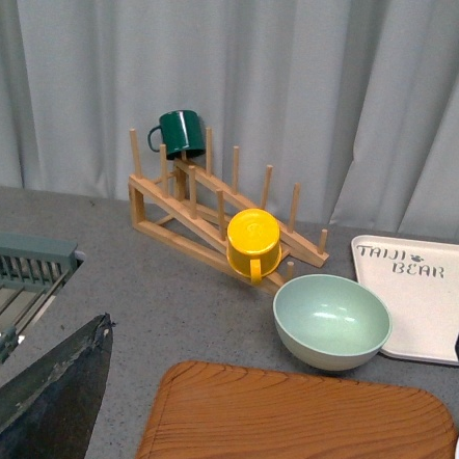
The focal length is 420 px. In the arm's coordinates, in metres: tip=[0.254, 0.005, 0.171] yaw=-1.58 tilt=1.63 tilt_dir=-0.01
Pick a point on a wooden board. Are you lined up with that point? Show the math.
Wooden board: pixel (289, 435)
Going straight down, the gripper lands: below the image
Gap right in the image ≈ 0.042 m
Gap up in the image ≈ 0.194 m
Image right, in the arm's axes = (cos(yaw), sin(yaw)) = (cos(-1.58), sin(-1.58)) = (-0.009, -1.000)
Image up, in the arm's axes = (-sin(yaw), cos(yaw)) = (1.000, -0.009)
Move = gap right × image right + gap up × image up = 0.042 × (-0.009, -1.000) + 0.194 × (1.000, -0.009) = (0.194, -0.044) m
Goal = tip + move = (0.254, 0.005) + (0.194, -0.044) = (0.448, -0.039) m
Length of the move = √(0.194² + (-0.044)²) = 0.199 m
Lined up (within 0.02 m)? 0.199 ≥ 0.02, so no
